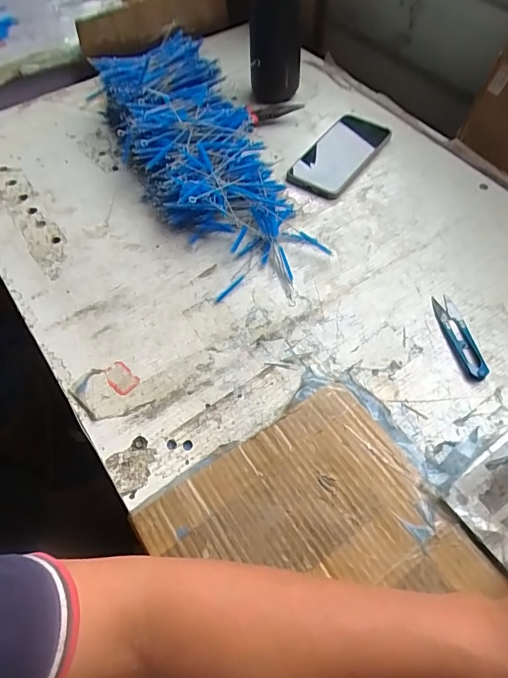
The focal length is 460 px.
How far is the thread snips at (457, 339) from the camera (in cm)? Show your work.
Edges: (433, 297), (476, 381)
Real size ≈ 9.6 cm
Size in the image = √((476 − 433)² + (381 − 297)²) = 94 px
Depth = focal length × real size ÷ size in the image = 460 × 9.6 ÷ 94 = 47.0 cm
